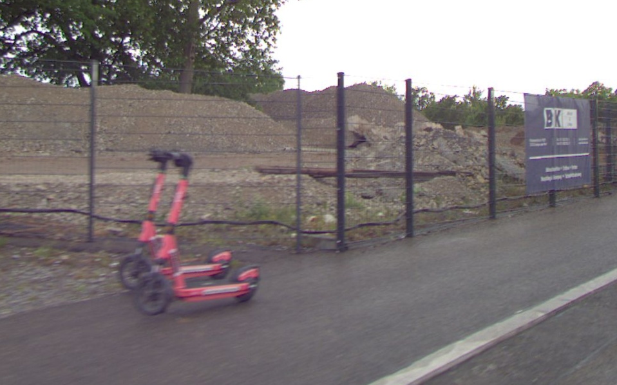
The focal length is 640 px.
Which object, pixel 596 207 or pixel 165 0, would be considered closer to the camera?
pixel 596 207

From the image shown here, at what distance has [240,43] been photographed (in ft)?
130

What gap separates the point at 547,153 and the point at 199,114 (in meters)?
17.3

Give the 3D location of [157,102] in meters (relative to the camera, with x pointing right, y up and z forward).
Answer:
(-6.37, 3.65, 26.24)

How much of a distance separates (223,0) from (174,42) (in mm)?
6694

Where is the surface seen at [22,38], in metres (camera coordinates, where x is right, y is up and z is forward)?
(-16.71, 8.55, 35.30)

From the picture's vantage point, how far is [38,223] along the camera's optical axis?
782 centimetres

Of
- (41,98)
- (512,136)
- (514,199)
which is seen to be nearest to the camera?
(512,136)

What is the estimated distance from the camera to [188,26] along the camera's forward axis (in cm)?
3471

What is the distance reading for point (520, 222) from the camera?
1019 cm

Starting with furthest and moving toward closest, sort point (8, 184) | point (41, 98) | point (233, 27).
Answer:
point (233, 27), point (41, 98), point (8, 184)

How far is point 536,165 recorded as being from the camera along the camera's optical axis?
11.9 meters

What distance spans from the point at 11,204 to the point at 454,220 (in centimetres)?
658

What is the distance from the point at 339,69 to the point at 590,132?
836cm

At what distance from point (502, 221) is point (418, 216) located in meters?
1.26

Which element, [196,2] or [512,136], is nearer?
[512,136]

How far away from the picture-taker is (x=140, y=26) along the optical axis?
34589mm

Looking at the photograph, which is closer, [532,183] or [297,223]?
[297,223]

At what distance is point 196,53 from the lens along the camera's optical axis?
1620 inches

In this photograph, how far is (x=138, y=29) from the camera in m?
32.2

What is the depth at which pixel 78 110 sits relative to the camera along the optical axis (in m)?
23.4

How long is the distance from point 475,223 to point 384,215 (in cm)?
137

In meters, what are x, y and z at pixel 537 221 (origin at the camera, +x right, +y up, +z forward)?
(3.44, -0.39, 10.18)
